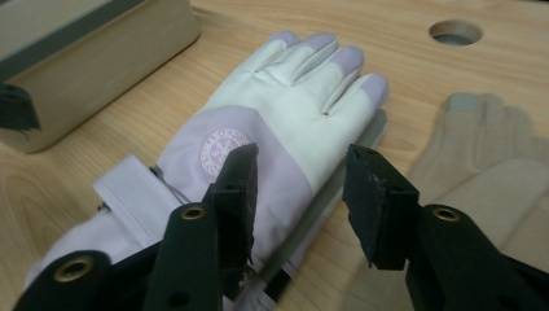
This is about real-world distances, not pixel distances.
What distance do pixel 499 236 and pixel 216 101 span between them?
0.186 metres

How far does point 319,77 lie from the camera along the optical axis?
0.575 feet

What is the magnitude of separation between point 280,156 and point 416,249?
0.272 ft

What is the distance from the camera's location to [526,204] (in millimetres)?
166

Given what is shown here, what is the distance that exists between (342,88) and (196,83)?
19.0 centimetres

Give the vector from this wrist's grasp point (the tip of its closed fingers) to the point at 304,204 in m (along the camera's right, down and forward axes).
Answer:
(0.006, 0.015, 0.022)

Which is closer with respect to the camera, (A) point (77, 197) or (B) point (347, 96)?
(B) point (347, 96)

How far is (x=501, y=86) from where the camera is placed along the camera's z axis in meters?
0.240

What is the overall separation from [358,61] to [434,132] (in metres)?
0.089

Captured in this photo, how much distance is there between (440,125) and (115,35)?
310mm

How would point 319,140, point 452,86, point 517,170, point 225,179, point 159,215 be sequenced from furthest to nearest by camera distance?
point 452,86 > point 517,170 > point 319,140 > point 159,215 > point 225,179

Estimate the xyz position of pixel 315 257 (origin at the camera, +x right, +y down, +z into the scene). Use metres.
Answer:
(0.027, 0.065, 0.181)

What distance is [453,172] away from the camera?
185 millimetres

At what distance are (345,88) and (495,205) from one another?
11.2cm

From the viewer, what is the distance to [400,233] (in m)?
0.075

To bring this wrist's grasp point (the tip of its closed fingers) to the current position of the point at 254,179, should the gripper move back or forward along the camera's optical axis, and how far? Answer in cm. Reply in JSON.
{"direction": "back", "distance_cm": 2.1}

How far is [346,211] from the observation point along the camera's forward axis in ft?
0.642

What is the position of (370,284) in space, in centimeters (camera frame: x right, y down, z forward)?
(5.8, 7.6, 16.7)

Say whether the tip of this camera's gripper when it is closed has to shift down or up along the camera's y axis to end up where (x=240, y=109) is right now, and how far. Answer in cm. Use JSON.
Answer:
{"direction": "up", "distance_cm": 3.5}

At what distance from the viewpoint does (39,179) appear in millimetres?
260

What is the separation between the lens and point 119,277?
0.062 meters

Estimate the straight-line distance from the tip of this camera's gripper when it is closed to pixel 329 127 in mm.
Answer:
53

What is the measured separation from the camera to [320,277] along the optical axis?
17.3 cm

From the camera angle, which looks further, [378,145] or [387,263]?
[378,145]

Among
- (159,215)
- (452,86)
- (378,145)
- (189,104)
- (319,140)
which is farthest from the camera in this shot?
(189,104)

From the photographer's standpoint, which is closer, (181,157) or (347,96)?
(181,157)

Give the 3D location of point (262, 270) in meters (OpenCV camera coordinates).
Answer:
(-0.006, 0.062, 0.152)
